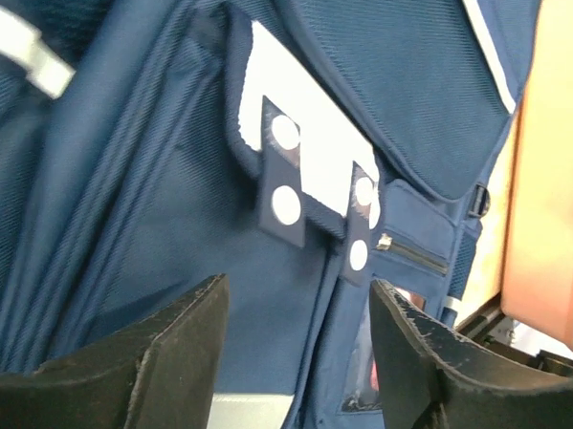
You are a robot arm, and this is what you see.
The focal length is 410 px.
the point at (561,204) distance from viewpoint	43.7 centimeters
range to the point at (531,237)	47.9 centimeters
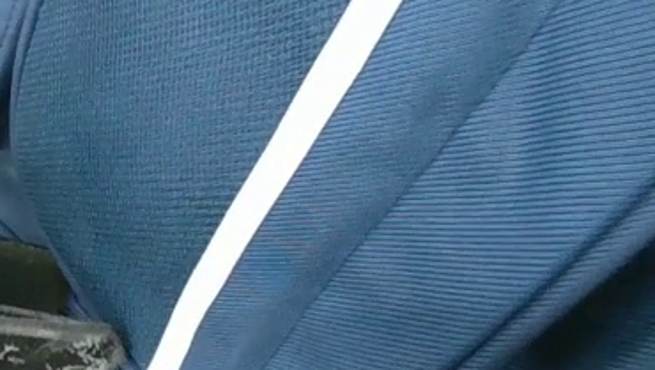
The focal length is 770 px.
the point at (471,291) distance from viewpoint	14.9 centimeters
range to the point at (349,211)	15.8 centimeters
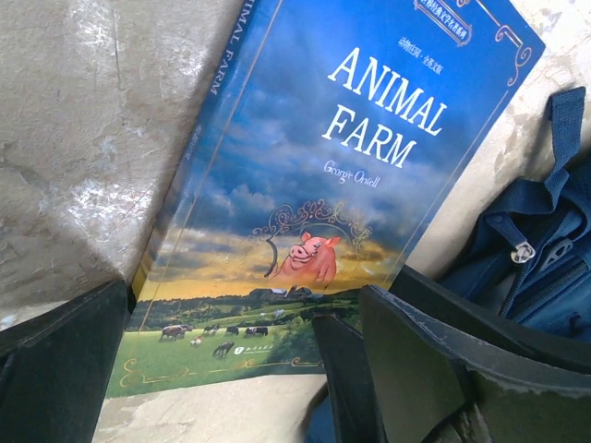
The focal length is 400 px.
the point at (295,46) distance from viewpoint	12.4 centimeters
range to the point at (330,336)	18.7 centimeters
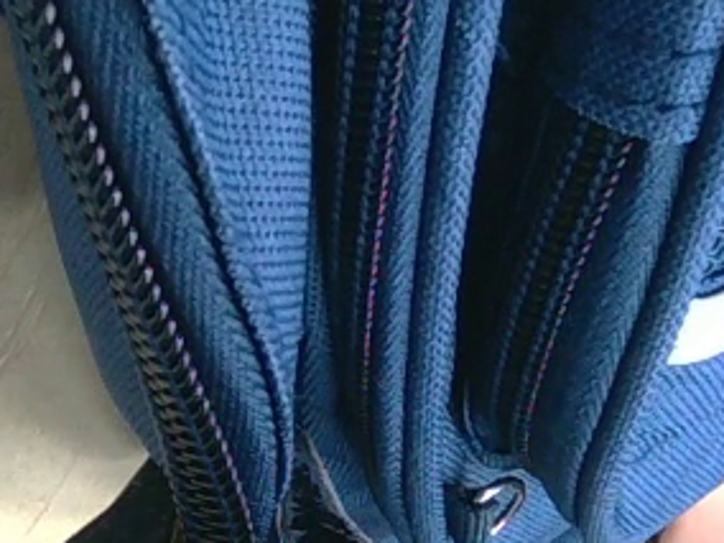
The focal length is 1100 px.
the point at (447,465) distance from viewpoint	13.8 centimeters
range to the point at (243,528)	9.8 centimeters
